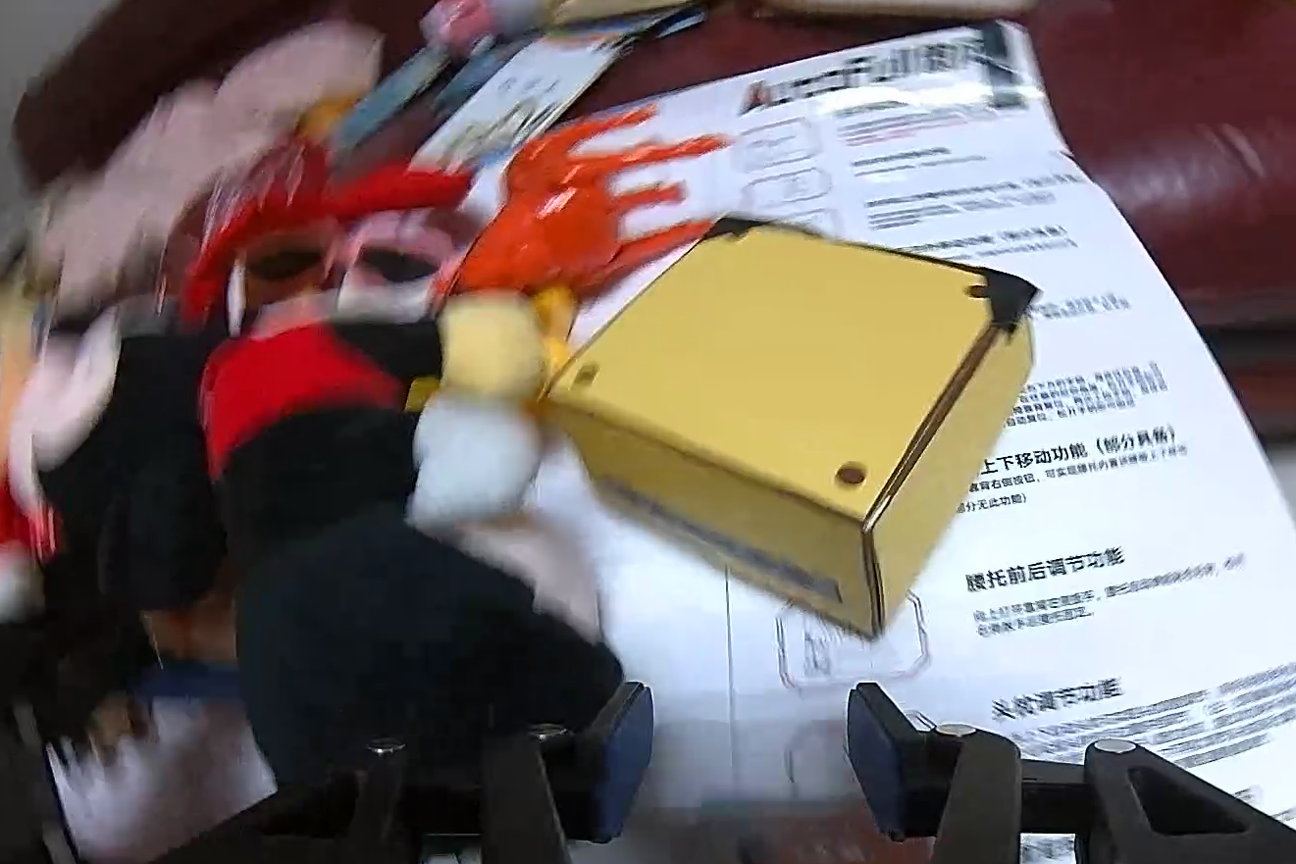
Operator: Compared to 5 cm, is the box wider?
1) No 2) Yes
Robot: 2
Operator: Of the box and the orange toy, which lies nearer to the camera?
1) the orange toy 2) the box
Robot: 2
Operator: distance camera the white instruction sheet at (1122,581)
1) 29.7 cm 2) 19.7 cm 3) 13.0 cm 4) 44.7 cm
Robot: 2
